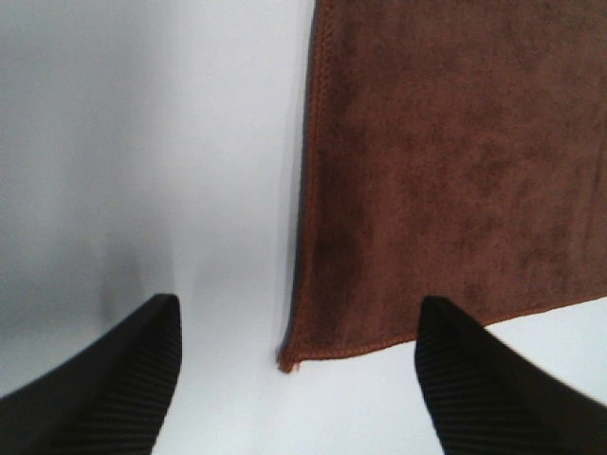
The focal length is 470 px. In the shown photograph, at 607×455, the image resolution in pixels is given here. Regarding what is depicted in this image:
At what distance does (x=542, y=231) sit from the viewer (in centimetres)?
23.8

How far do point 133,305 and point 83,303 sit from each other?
0.042 ft

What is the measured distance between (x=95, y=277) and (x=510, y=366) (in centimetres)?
10.1

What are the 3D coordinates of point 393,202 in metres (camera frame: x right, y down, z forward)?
(0.035, -0.002, 0.179)

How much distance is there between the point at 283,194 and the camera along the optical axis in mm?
153

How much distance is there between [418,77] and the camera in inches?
7.00

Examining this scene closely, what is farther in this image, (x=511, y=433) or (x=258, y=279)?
(x=258, y=279)

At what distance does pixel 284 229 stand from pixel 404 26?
86 millimetres

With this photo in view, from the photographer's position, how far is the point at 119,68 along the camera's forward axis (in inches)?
4.80

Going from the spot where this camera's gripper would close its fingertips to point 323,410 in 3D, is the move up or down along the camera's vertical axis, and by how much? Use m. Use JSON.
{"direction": "down", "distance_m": 0.044}

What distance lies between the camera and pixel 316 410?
0.569 feet

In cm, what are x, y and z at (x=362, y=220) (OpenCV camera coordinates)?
(2.3, 0.5, 17.3)

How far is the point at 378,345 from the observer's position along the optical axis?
0.608 feet

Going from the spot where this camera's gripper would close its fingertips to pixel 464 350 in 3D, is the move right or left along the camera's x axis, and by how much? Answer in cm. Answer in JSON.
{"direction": "right", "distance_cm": 3.2}

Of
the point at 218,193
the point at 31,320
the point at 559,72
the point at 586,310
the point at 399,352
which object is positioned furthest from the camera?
the point at 586,310

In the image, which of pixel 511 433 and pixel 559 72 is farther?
pixel 559 72

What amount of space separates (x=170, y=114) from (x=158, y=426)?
7.9cm

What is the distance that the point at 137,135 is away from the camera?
12.6cm

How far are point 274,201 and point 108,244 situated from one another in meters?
0.051

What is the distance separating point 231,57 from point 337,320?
9.8 centimetres

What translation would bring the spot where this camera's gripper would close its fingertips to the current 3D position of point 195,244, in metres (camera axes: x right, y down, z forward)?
(-0.031, -0.021, 0.018)

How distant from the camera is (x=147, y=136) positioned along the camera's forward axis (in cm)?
12.8

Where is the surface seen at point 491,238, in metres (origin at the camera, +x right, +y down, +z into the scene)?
(0.087, 0.015, 0.216)

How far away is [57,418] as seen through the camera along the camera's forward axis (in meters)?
0.066

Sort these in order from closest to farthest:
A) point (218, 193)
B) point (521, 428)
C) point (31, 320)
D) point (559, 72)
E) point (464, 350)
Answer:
point (521, 428) → point (464, 350) → point (31, 320) → point (218, 193) → point (559, 72)

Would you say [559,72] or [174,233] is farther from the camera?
[559,72]

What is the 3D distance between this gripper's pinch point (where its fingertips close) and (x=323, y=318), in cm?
5.0
